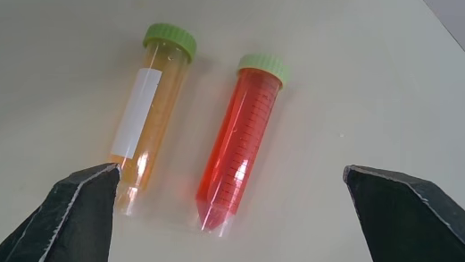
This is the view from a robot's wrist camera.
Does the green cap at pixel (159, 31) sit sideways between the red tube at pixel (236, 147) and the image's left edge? Yes
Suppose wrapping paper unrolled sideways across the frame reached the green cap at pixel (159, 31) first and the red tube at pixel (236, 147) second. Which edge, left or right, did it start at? Left
